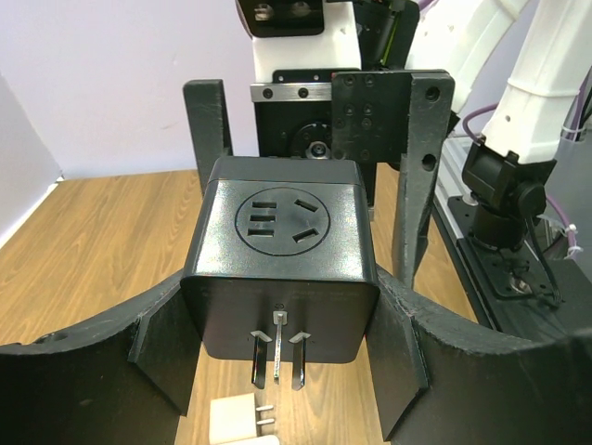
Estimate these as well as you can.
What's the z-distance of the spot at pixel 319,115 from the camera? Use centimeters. around 21.7 centimeters
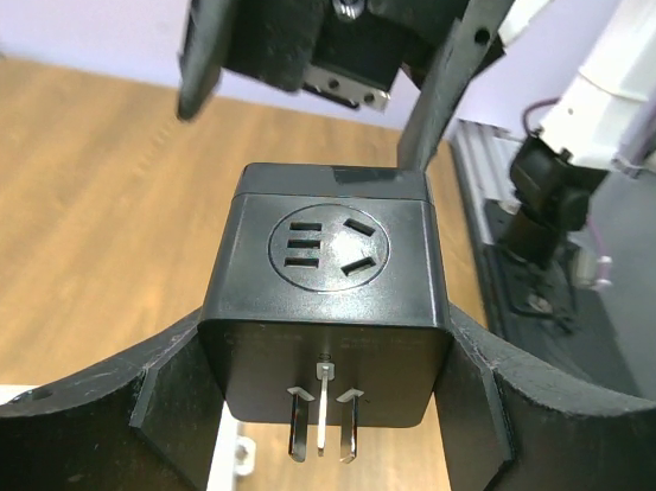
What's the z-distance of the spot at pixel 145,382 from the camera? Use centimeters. around 8.6 centimeters
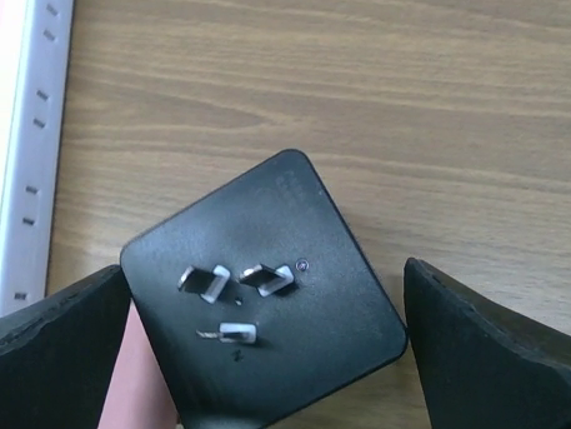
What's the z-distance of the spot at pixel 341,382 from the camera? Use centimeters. around 11.2 centimeters
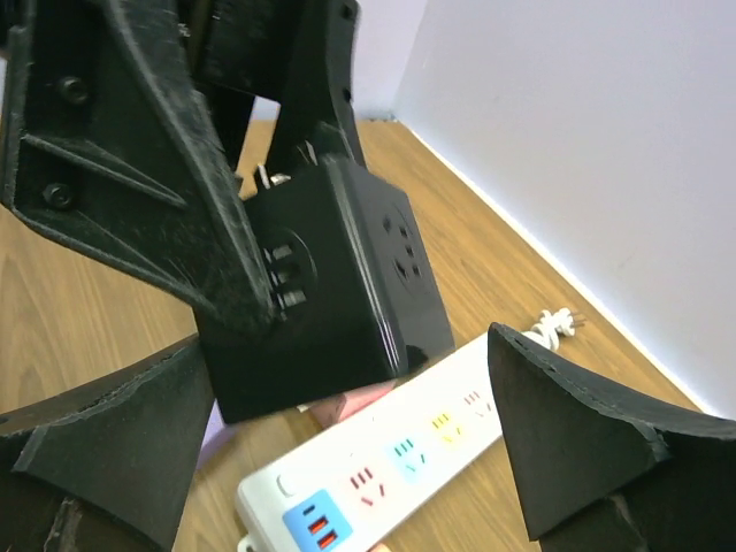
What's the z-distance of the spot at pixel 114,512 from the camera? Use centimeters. around 8.8 centimeters
